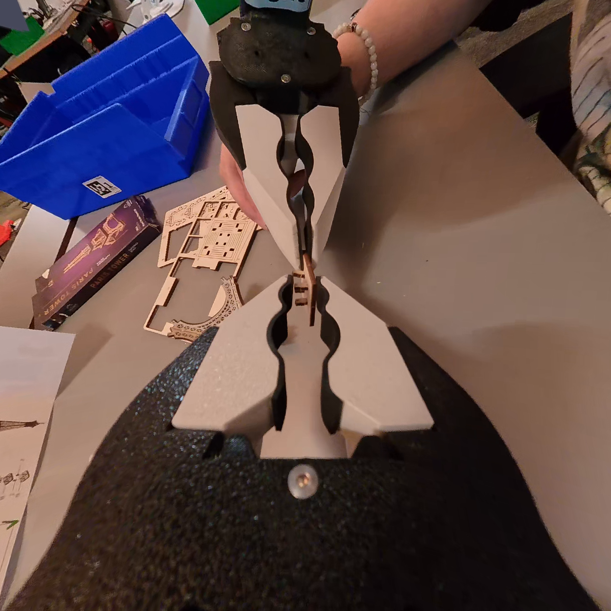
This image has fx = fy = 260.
Query: Camera distance of pixel 46,324, in metres? Roughly is fine.
Result: 0.32m
Query: Roughly how much farther back than pixel 294,0 is pixel 66,108, in metres? Roughly is fine.
Result: 0.29m
Query: Measure the straight-line distance from pixel 498,12 to pixel 69,3. In metres, please. Roughly is fine.
Result: 3.83m
Query: Compare the depth of pixel 353,441 and pixel 498,12. Which is farther?
Result: pixel 498,12
Query: If you stretched a string from pixel 28,61 straight to pixel 353,441, how long would it be, in metres? Roughly is fine.
Result: 3.69m
Query: In this picture, how far from the camera is pixel 28,61, in metres? Roughly is fine.
Result: 2.11m
Query: Distance of pixel 69,3 from the lens, in metres? Roughly is fine.
Result: 2.26m
